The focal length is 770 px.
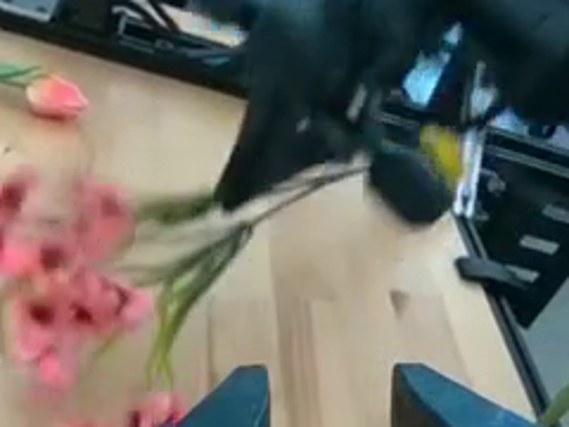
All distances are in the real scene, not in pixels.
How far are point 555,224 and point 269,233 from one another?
426mm

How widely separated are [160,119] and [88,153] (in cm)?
9.8

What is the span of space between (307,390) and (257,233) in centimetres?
15.6

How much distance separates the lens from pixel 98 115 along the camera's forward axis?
64.7cm

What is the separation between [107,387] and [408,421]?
1.137 feet

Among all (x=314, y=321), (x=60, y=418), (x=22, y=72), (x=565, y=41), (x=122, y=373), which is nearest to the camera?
(x=565, y=41)

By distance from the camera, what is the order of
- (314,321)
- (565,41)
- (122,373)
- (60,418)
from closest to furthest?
(565,41) < (60,418) < (122,373) < (314,321)

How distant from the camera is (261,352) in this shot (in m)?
0.482

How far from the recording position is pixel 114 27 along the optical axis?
0.743 metres

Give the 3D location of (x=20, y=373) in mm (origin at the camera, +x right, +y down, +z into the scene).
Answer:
(-142, 86, 402)

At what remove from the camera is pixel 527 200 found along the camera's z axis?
860 mm

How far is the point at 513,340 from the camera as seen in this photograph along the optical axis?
592mm

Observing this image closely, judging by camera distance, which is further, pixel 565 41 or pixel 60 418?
pixel 60 418

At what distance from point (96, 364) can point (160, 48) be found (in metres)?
0.403

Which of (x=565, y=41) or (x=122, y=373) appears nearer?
(x=565, y=41)

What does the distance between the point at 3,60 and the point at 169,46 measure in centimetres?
16.4

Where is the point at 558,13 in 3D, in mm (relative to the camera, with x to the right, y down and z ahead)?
(119, -87, 347)

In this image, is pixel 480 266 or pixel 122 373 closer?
pixel 122 373

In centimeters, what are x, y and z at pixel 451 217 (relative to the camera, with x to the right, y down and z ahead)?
(15.5, 0.4, 72.4)

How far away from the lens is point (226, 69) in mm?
759

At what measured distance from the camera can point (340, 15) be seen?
0.366 meters

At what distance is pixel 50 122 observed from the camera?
2.002 ft

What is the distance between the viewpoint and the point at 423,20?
14.71 inches
